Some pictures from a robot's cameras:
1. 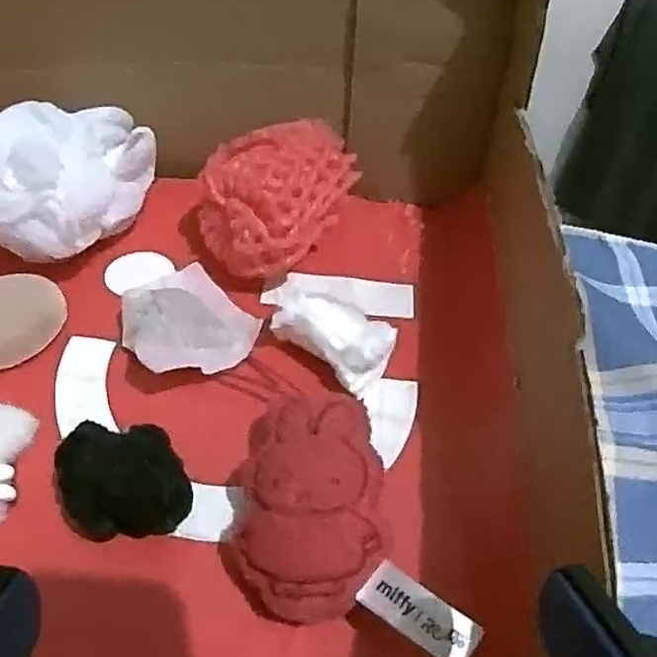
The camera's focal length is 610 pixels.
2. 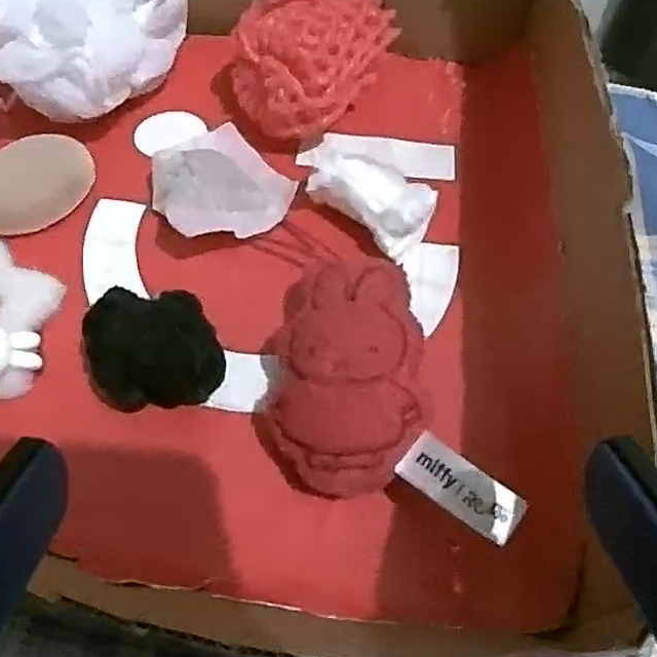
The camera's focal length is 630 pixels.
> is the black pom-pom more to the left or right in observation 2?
Left.
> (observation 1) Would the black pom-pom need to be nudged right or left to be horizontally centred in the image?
Right.
